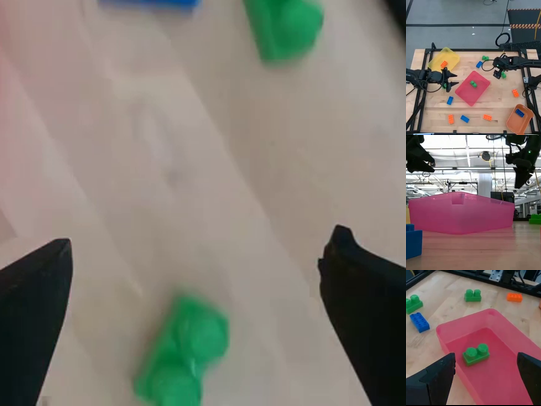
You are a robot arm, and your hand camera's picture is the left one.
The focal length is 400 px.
Query: The green block near [181, 351]: nearer than 7cm to the end effector's fingertips? (Y/N)
Result: N
